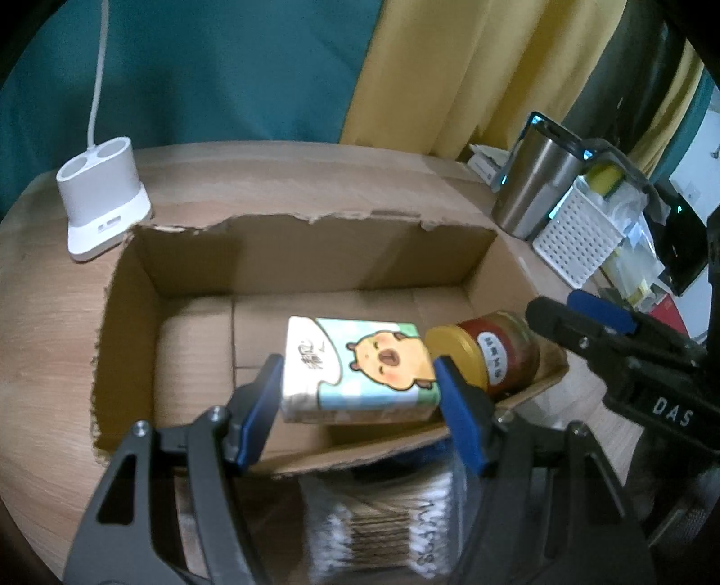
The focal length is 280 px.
Give the pixel coordinates of the jar.

(491, 351)

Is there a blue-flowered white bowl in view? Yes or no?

no

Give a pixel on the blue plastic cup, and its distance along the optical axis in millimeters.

no blue plastic cup in this image

The tissue pack or the surface at (284, 308): which one is nearer the camera?

tissue pack

How far would I have to move to get from the surface at (555, 476) to the surface at (209, 314) in a straight line? Answer in millimeters.

201

From the camera's point of view, is the white perforated basket more than 500 mm away? Yes or no?

no

Point to a steel tumbler, then give the depth in millimeters.

(535, 184), 282 mm

